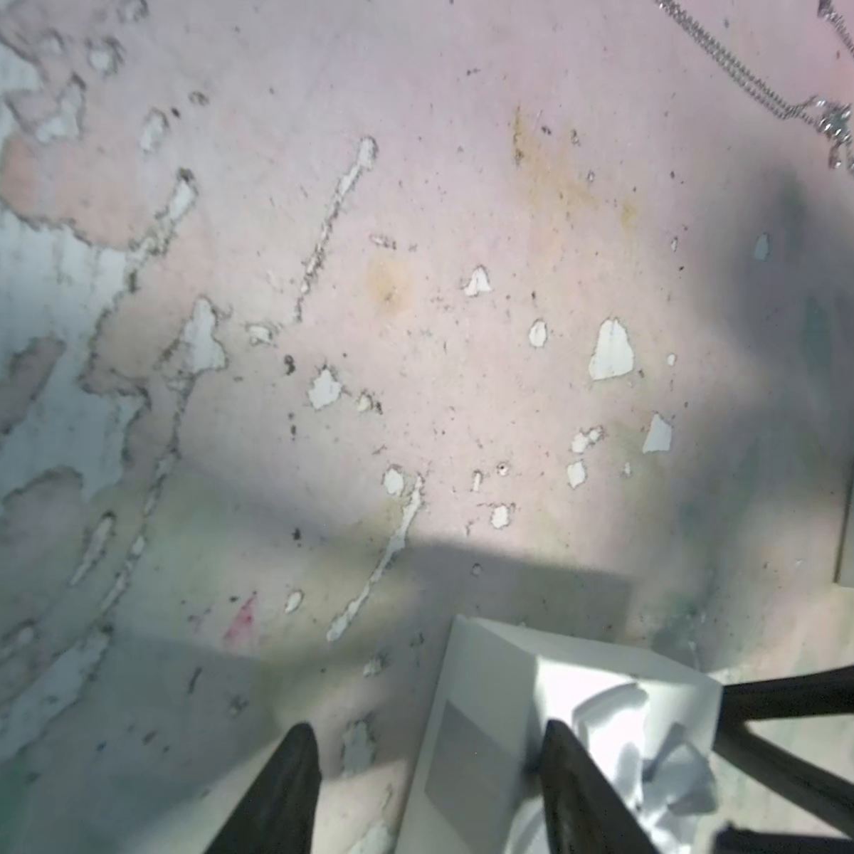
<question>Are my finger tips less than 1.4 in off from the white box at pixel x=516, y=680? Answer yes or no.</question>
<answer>yes</answer>
